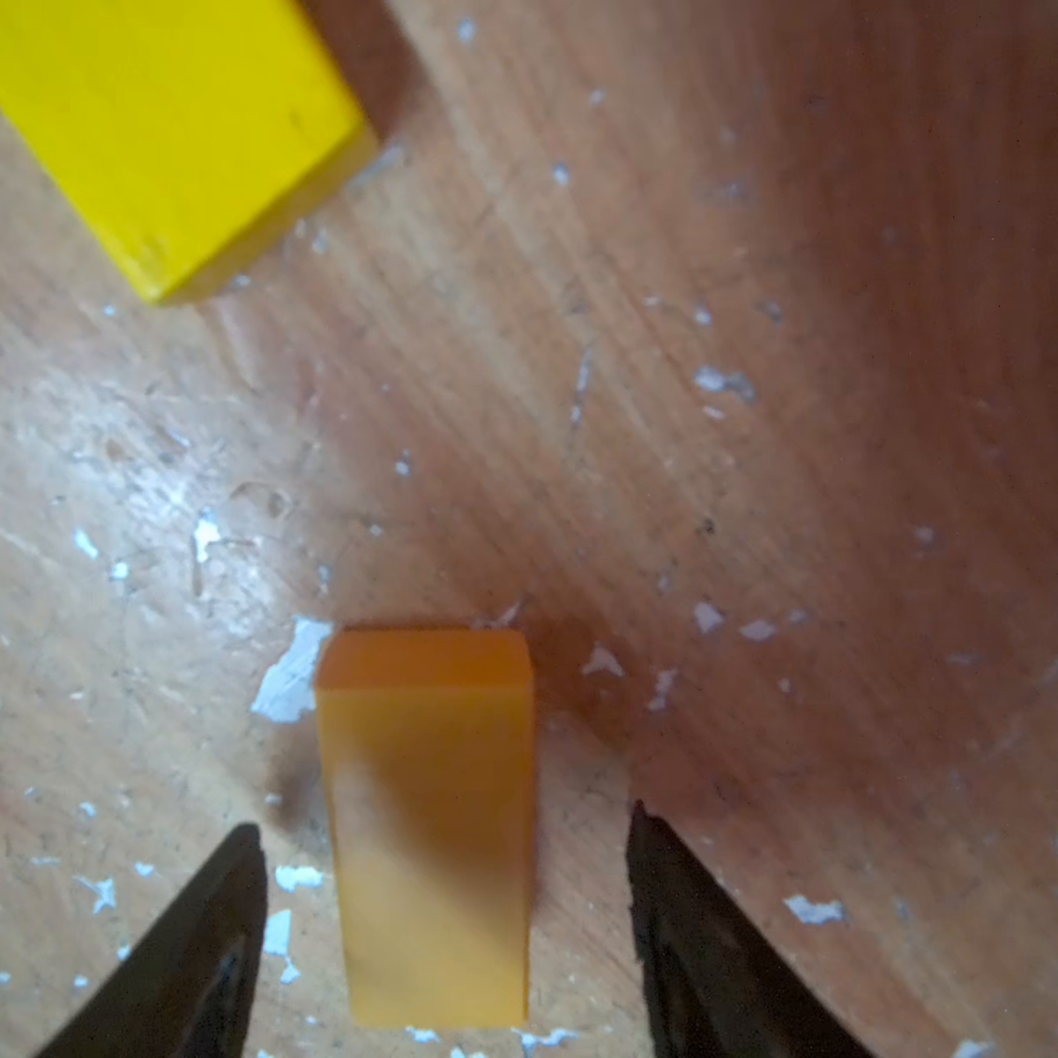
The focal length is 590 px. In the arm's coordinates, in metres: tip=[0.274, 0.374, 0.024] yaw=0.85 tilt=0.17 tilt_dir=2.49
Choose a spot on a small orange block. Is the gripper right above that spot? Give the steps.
Small orange block: pixel (429, 825)
Spot straight below the gripper: (452, 856)
Gap right in the image ≈ -0.003 m
Gap up in the image ≈ 0.014 m
Image right, in the arm's axes = (cos(yaw), sin(yaw)) = (cos(0.85), sin(0.85)) = (0.660, 0.751)
Image up, in the arm's axes = (-sin(yaw), cos(yaw)) = (-0.751, 0.660)
Move = gap right × image right + gap up × image up = -0.003 × (0.660, 0.751) + 0.014 × (-0.751, 0.660) = (-0.012, 0.007) m
New position = tip + move = (0.274, 0.374) + (-0.012, 0.007) = (0.262, 0.381) m
Distance to move = √((-0.012)² + 0.007²) = 0.014 m
Lined up (within 0.02 m)? 0.014 < 0.02, so yes
